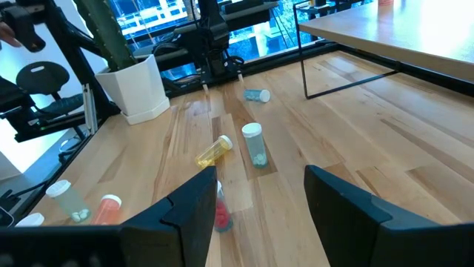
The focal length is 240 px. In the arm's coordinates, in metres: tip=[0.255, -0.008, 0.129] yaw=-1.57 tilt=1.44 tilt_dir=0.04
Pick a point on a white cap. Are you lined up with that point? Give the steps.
White cap: pixel (61, 185)
Going straight down, the gripper lands: below the image
Offset right in the image ≈ -0.280 m
Offset up in the image ≈ 0.157 m
Image right, in the arm's axes = (cos(yaw), sin(yaw)) = (cos(-1.57), sin(-1.57)) = (0.001, -1.000)
Image up, in the arm's axes = (-sin(yaw), cos(yaw)) = (1.000, 0.001)
Move = offset right * image right + offset up * image up = -0.280 * (0.001, -1.000) + 0.157 * (1.000, 0.001) = (0.157, 0.280) m
New position = tip + move = (0.255, -0.008) + (0.157, 0.280) = (0.412, 0.272) m
Distance to move = sqrt(0.157^2 + 0.280^2) = 0.321 m
Lined up (within 0.02 m)? 0.321 >= 0.02, so no
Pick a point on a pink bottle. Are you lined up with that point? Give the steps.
Pink bottle: pixel (107, 213)
Going straight down, the gripper lands: below the image
Offset right in the image ≈ -0.229 m
Offset up in the image ≈ 0.141 m
Image right, in the arm's axes = (cos(yaw), sin(yaw)) = (cos(-1.57), sin(-1.57)) = (0.001, -1.000)
Image up, in the arm's axes = (-sin(yaw), cos(yaw)) = (1.000, 0.001)
Move = offset right * image right + offset up * image up = -0.229 * (0.001, -1.000) + 0.141 * (1.000, 0.001) = (0.141, 0.229) m
New position = tip + move = (0.255, -0.008) + (0.141, 0.229) = (0.396, 0.221) m
Distance to move = sqrt(0.141^2 + 0.229^2) = 0.269 m
Lined up (within 0.02 m)? 0.269 >= 0.02, so no
